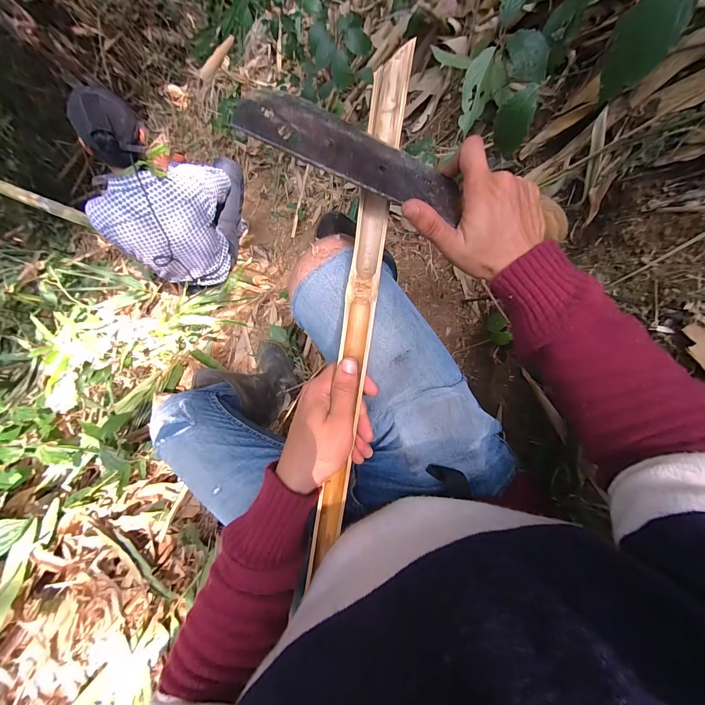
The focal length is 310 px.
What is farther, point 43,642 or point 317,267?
point 43,642

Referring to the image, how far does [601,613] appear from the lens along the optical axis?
153mm

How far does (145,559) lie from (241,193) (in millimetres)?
1430

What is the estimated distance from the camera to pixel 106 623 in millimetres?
522

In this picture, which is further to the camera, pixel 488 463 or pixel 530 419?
pixel 530 419

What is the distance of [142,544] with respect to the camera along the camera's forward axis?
0.607 m

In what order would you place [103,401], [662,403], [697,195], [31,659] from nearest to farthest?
1. [662,403]
2. [697,195]
3. [31,659]
4. [103,401]

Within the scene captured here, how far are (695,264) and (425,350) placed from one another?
0.327 metres

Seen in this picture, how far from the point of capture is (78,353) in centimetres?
146.5

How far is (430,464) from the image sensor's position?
36.1 centimetres

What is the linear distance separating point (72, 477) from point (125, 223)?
81.8cm

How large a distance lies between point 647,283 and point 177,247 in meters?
1.359

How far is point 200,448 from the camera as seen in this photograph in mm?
451

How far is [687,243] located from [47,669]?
1094 mm

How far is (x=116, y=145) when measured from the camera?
36.87 inches

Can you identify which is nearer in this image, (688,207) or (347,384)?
(347,384)

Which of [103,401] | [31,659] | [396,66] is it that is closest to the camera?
[396,66]

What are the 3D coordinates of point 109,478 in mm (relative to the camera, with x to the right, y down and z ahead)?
(-546, 283, 708)

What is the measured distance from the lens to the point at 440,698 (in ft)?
0.462

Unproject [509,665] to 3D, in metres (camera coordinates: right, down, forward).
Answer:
(0.072, 0.143, 0.144)

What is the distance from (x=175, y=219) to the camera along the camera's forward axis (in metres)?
1.151

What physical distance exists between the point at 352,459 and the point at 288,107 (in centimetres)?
32.3

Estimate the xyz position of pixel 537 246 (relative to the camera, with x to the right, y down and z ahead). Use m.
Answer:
(0.171, -0.098, 0.291)
